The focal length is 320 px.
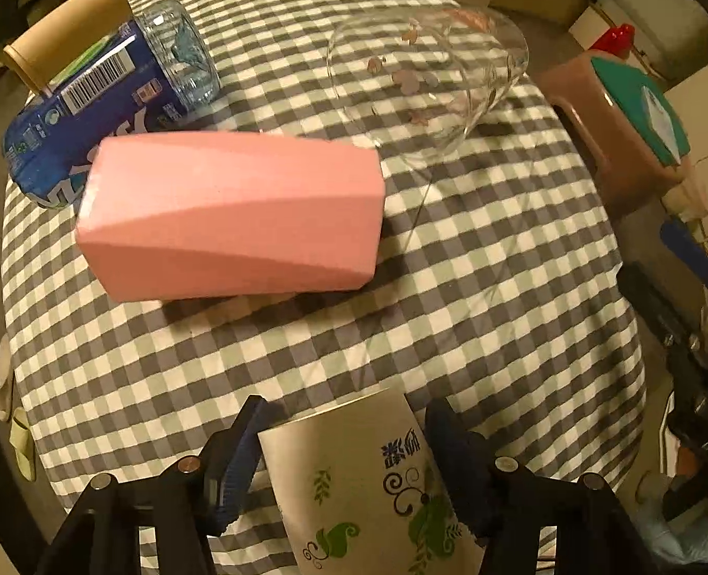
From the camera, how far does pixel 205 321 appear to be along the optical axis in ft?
0.413

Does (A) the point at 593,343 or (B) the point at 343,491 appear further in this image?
(A) the point at 593,343

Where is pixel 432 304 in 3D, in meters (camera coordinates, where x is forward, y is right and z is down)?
(0.136, 0.034, 0.007)

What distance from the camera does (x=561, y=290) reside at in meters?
0.143

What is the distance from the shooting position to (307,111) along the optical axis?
0.146 metres

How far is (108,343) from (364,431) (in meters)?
0.127

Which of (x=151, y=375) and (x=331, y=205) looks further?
(x=151, y=375)

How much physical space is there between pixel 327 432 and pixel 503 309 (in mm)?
100

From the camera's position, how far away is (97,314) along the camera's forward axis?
120mm

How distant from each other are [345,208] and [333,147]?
25 millimetres

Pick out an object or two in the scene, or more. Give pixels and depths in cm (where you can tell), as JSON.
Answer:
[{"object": "pink faceted cup", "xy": [229, 216], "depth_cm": 8.0}, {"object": "checkered tablecloth", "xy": [462, 289], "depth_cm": 13.8}, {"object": "tan paper cup", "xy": [63, 30]}, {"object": "white paper cup", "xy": [369, 506], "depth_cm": 7.5}, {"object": "blue-labelled plastic bottle", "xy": [100, 107]}]

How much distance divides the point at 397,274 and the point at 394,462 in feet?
0.256

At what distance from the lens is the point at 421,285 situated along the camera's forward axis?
13.7cm

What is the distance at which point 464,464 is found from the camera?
7.4 centimetres

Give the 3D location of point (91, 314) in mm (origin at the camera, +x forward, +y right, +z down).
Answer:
(119, -131, 9)

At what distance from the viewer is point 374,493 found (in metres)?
0.078

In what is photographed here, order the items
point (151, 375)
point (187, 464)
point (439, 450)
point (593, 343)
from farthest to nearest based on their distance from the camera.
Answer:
point (593, 343)
point (151, 375)
point (439, 450)
point (187, 464)

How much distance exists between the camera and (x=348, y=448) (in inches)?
3.31
